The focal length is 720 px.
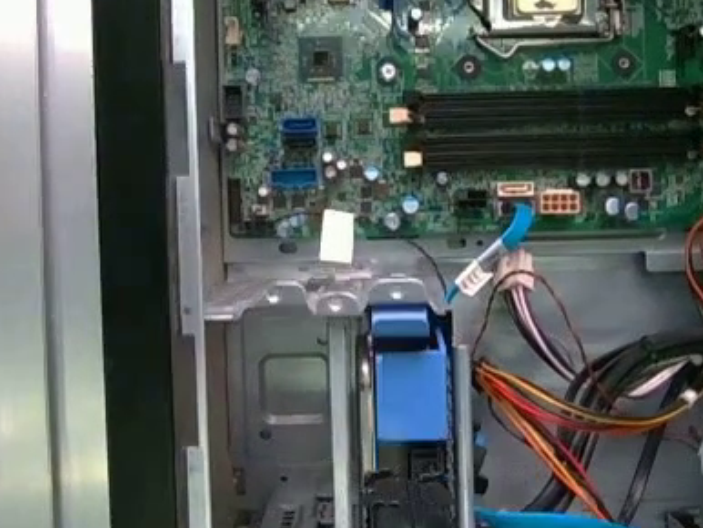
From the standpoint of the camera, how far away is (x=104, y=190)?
198 millimetres

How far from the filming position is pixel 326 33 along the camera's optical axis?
13.87 inches

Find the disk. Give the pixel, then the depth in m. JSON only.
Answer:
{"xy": [405, 366], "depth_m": 0.216}

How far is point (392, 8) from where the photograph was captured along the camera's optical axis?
1.149 feet

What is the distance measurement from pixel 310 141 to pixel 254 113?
0.032 meters

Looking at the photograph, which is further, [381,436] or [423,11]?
[423,11]

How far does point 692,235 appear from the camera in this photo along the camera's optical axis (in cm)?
33.6

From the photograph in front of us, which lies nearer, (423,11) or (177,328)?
(177,328)

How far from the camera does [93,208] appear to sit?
377mm

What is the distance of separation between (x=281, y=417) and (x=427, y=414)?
6.86 inches

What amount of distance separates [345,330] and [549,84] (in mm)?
196

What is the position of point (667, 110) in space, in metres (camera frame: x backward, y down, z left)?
(-0.343, -0.074, -0.152)

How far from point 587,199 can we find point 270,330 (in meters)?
0.172

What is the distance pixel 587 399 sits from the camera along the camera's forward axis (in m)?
0.316

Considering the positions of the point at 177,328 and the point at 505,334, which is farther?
the point at 505,334

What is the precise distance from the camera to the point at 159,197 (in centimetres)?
19.9

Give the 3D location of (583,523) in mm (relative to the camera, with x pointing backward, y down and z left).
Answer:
(-257, 91, -82)

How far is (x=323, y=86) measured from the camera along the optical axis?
35.3cm
